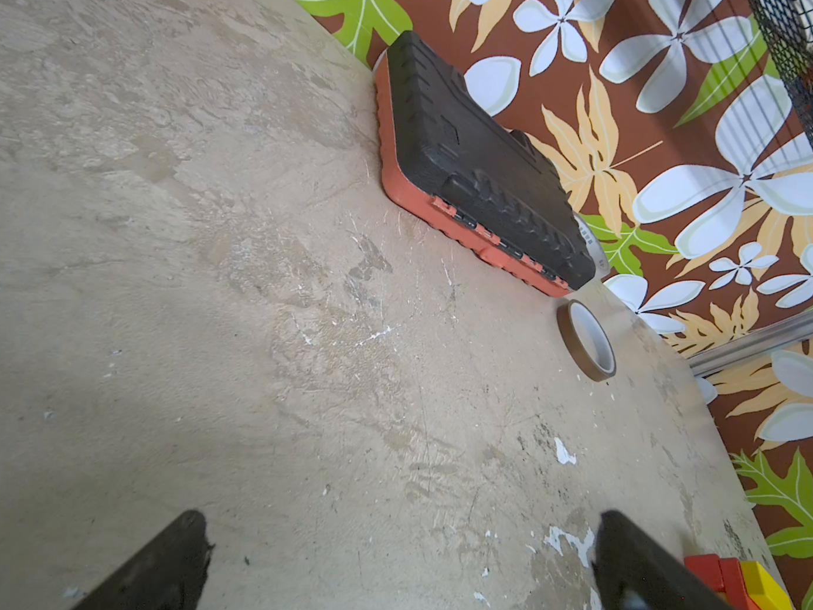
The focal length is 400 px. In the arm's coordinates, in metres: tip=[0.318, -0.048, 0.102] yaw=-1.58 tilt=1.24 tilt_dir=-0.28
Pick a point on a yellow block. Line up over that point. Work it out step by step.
Yellow block: at (765, 590)
Where the gripper would land: (245, 584)
Error right in the image ≈ 0.436 m
Error up in the image ≈ 0.019 m
Image right, in the arm's axes = (cos(yaw), sin(yaw)) = (cos(-1.58), sin(-1.58)) = (-0.009, -1.000)
Image up, in the arm's axes = (-sin(yaw), cos(yaw)) = (1.000, -0.009)
Move = error right × image right + error up × image up = 0.436 × (-0.009, -1.000) + 0.019 × (1.000, -0.009) = (0.015, -0.436) m
Target = tip + move = (0.318, -0.048) + (0.015, -0.436) = (0.333, -0.484) m
Distance to move = √(0.015² + (-0.436)²) = 0.436 m
Lined up already (within 0.02 m)? 0.436 ≥ 0.02, so no
